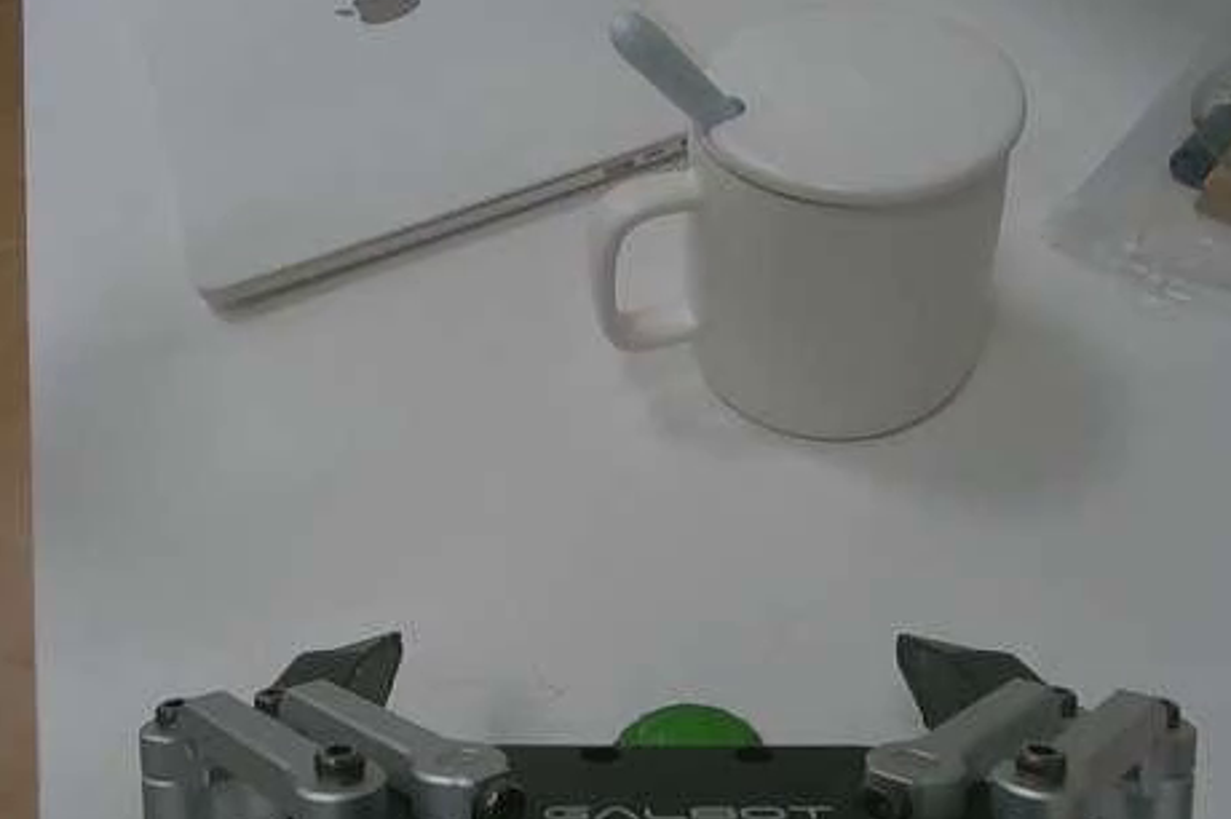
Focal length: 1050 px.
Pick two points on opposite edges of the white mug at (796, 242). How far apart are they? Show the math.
Actual size ≈ 11.8 cm
Edge pixels: (766, 424), (835, 15)
Size in pixels = sqrt((835 - 766)^2 + (424 - 15)^2) = 415 px
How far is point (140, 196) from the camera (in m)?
0.427
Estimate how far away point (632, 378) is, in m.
0.342
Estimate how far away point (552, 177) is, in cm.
39.2
